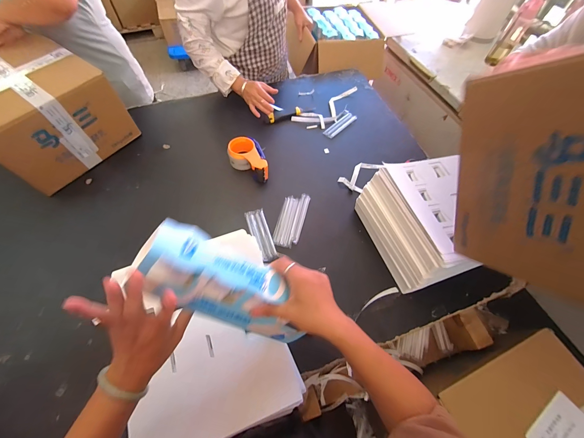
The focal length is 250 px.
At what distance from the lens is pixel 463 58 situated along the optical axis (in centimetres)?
108.8

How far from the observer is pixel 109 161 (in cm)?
77.9

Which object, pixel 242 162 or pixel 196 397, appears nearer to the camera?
pixel 196 397

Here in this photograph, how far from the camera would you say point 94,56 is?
0.843 meters

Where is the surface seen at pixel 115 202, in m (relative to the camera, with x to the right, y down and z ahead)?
(-0.507, -0.048, 0.727)

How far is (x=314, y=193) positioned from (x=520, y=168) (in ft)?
1.544

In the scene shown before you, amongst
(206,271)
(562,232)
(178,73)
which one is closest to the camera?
(206,271)

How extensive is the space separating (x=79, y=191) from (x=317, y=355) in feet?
2.593

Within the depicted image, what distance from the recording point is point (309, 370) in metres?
0.528

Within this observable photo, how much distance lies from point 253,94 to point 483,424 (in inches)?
41.93

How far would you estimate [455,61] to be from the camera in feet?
3.531

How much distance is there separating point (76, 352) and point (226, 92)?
0.845 metres

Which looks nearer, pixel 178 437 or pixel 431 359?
pixel 178 437

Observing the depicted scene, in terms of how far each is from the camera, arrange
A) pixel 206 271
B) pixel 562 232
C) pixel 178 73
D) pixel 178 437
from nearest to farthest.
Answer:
pixel 206 271, pixel 562 232, pixel 178 437, pixel 178 73

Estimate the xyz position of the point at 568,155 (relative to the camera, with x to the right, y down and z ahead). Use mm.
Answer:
(348, -80, 317)

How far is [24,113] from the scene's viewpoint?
57.9 cm

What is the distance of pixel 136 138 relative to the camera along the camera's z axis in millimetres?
827

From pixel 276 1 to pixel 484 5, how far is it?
3.097ft

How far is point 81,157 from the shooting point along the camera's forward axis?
2.377 ft

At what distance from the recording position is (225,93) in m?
0.897

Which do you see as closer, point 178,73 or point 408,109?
point 408,109

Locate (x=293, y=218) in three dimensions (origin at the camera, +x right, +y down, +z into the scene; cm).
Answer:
(0.3, -0.2, 70.1)

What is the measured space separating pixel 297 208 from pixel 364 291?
0.280m
